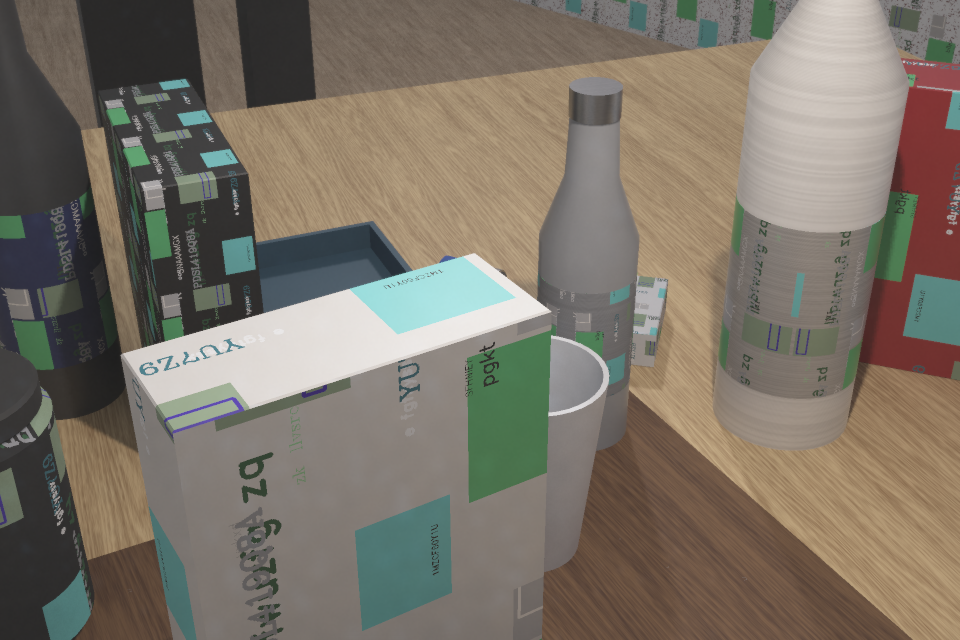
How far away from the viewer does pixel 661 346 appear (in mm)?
878

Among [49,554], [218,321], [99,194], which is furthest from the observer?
[99,194]

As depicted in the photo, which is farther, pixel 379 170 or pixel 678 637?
pixel 379 170

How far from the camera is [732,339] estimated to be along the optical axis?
29.93 inches

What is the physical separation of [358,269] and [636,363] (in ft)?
0.825

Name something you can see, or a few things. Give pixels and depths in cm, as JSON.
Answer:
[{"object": "bottle", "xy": [593, 246], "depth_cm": 69.4}]

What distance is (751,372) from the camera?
75.4cm

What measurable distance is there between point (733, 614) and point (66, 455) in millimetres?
423

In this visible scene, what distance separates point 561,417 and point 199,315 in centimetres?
22.9

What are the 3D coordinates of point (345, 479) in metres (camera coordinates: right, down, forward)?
(-0.051, 0.060, 0.457)

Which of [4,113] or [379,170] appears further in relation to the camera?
[379,170]

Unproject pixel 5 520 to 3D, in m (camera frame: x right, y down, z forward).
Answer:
(-0.221, 0.093, 0.563)

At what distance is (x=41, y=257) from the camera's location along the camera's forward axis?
0.743 metres

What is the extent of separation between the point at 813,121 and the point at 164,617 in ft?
1.444

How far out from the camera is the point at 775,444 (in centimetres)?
77.0

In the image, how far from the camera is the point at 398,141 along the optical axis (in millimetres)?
1215

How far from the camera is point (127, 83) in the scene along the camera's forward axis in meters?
2.164

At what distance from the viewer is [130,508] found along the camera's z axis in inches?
28.49
